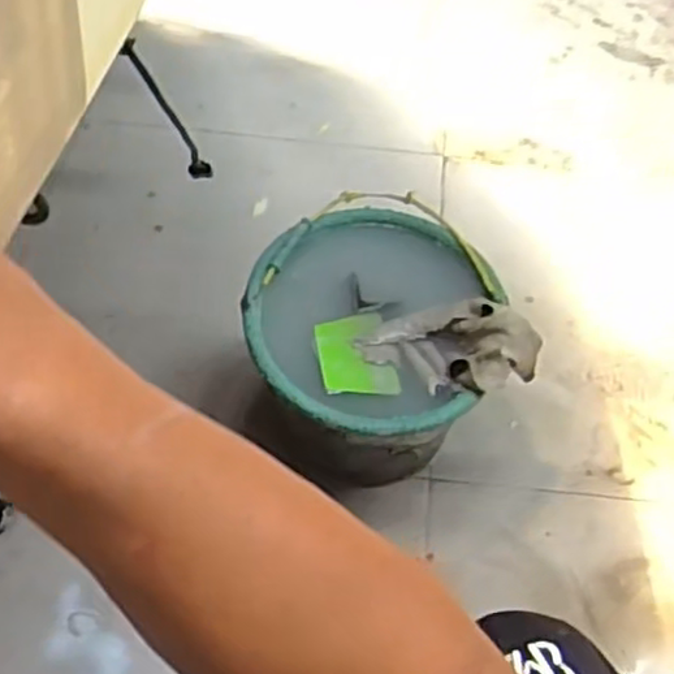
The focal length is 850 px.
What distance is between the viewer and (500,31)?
171.1 cm

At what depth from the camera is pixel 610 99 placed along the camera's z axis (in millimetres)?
1606

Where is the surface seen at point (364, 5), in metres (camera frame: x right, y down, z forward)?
(0.058, -0.674, 1.755)

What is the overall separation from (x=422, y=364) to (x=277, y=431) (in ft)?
0.75

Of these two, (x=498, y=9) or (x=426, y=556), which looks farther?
(x=498, y=9)

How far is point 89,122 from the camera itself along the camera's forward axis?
1412 millimetres

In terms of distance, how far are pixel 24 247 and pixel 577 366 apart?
798 millimetres

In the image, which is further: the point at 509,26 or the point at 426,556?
the point at 509,26

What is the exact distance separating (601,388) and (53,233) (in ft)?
2.68

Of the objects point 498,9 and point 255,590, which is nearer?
point 255,590

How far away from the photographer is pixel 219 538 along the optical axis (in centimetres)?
25.1

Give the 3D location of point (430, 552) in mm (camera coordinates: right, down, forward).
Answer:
(111, 256, 1005)

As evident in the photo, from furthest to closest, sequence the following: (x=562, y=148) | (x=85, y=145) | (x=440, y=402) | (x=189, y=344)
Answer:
(x=562, y=148) → (x=85, y=145) → (x=189, y=344) → (x=440, y=402)

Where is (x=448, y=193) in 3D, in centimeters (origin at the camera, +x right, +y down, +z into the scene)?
(17.8, -22.9, 136.5)

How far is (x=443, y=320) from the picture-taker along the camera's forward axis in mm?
931

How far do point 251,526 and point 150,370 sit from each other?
92.7cm

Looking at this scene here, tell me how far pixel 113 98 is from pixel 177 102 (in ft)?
0.38

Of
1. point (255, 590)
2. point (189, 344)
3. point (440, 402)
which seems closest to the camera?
point (255, 590)

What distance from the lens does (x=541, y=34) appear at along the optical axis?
5.607 feet

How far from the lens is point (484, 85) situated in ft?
5.29

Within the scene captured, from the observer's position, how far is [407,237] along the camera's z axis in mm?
1019

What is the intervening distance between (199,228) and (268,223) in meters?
0.10

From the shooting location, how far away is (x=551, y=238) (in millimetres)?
1389
